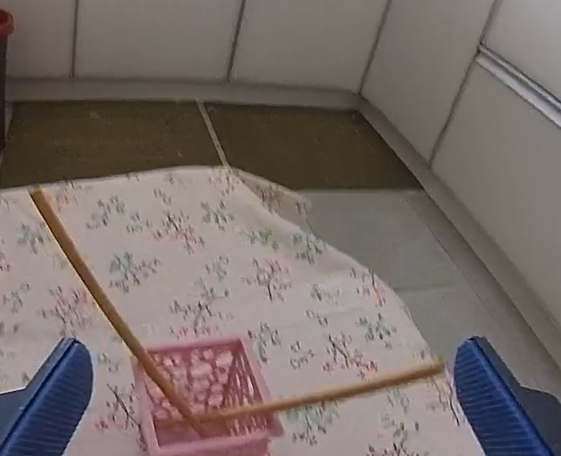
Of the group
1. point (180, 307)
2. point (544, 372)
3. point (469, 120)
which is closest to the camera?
point (180, 307)

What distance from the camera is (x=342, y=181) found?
46.16 inches

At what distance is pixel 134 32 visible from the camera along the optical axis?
1.08 m

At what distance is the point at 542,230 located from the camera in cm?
83.9

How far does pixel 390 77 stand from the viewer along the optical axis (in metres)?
1.26

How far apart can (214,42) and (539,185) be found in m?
0.82

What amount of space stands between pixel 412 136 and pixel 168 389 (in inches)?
41.41

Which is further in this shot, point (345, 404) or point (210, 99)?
point (210, 99)

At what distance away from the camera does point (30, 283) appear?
0.42 metres

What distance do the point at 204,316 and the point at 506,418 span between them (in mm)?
379

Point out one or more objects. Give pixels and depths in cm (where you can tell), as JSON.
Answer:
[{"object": "floral tablecloth", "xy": [243, 282], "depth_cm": 49.0}, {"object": "pink basket", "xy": [209, 429]}]

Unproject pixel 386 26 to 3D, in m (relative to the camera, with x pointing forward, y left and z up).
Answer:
(1.253, -0.290, 0.548)

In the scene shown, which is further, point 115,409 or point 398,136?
point 398,136

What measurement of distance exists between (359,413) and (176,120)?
97.4 centimetres

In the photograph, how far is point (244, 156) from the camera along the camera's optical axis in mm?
1151

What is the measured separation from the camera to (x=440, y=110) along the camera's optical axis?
3.575ft

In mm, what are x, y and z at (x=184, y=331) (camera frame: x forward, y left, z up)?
(426, 84, -92)

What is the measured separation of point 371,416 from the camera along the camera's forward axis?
1.313 ft
